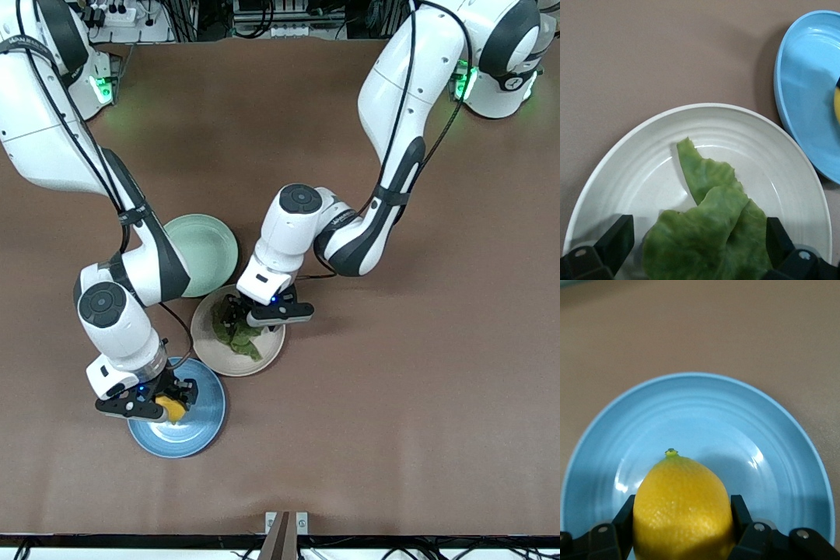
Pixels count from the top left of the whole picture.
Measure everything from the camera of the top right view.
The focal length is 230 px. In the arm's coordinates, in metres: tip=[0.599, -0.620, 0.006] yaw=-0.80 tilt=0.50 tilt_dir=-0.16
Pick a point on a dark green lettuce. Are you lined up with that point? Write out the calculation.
Dark green lettuce: pixel (707, 233)
Where the gripper would land: (700, 228)
Error right in the image ≈ 0.001 m
Error up in the image ≈ -0.002 m
Image right, in the arm's axes = (cos(yaw), sin(yaw)) = (cos(-0.80), sin(-0.80)) = (0.697, -0.717)
Image up, in the arm's axes = (-sin(yaw), cos(yaw)) = (0.717, 0.697)
Move = error right · image right + error up · image up = 0.001 · (0.697, -0.717) + (-0.002) · (0.717, 0.697) = (-0.001, -0.002) m
Goal = tip + move = (0.599, -0.620) + (-0.001, -0.002) = (0.598, -0.622) m
Distance to move = √((-0.001)² + (-0.002)²) = 0.002 m
Lined up (within 0.02 m)? 0.002 < 0.02, so yes
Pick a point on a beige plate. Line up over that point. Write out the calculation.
Beige plate: pixel (636, 169)
Where the gripper would land: (700, 228)
Error right in the image ≈ -0.046 m
Error up in the image ≈ 0.042 m
Image right, in the arm's axes = (cos(yaw), sin(yaw)) = (cos(-0.80), sin(-0.80)) = (0.697, -0.717)
Image up, in the arm's axes = (-sin(yaw), cos(yaw)) = (0.717, 0.697)
Move = error right · image right + error up · image up = -0.046 · (0.697, -0.717) + 0.042 · (0.717, 0.697) = (-0.002, 0.062) m
Goal = tip + move = (0.599, -0.620) + (-0.002, 0.062) = (0.597, -0.558) m
Distance to move = √((-0.002)² + 0.062²) = 0.062 m
Lined up before moving (within 0.02 m)? 0.062 ≥ 0.02, so no
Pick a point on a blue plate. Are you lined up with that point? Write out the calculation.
Blue plate: pixel (806, 87)
Where the gripper would land: (700, 228)
Error right in the image ≈ 0.125 m
Error up in the image ≈ 0.134 m
Image right, in the arm's axes = (cos(yaw), sin(yaw)) = (cos(-0.80), sin(-0.80)) = (0.697, -0.717)
Image up, in the arm's axes = (-sin(yaw), cos(yaw)) = (0.717, 0.697)
Move = error right · image right + error up · image up = 0.125 · (0.697, -0.717) + 0.134 · (0.717, 0.697) = (0.183, 0.004) m
Goal = tip + move = (0.599, -0.620) + (0.183, 0.004) = (0.782, -0.616) m
Distance to move = √(0.183² + 0.004²) = 0.183 m
Lined up (within 0.02 m)? 0.183 ≥ 0.02, so no
